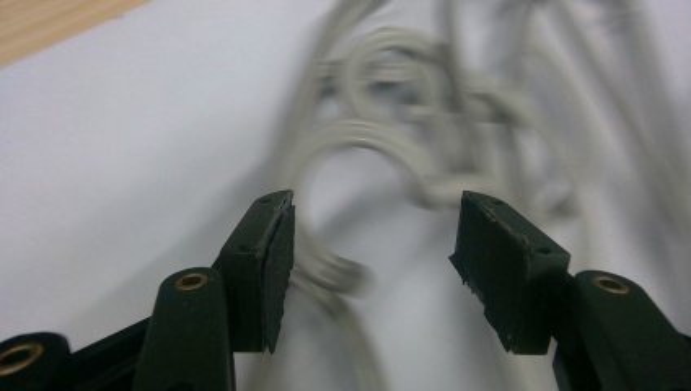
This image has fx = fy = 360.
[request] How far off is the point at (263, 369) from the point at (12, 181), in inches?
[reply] 5.8 inches
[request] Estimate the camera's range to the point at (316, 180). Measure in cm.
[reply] 18.3 centimetres
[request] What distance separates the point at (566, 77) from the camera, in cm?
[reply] 23.1 centimetres
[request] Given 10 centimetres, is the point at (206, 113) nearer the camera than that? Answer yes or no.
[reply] no
